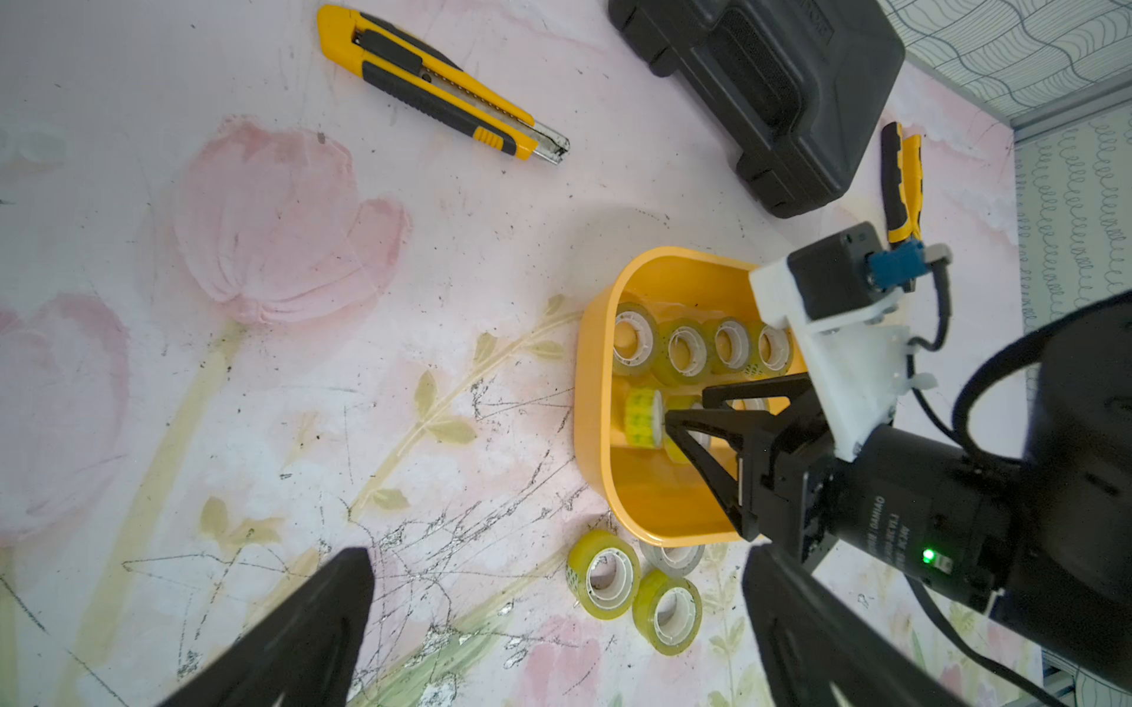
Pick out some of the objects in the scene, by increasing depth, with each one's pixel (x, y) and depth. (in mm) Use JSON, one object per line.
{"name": "yellow black pliers", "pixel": [390, 58], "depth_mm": 229}
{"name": "black plastic case", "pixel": [803, 88], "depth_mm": 298}
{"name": "yellow black pliers", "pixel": [902, 172], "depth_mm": 420}

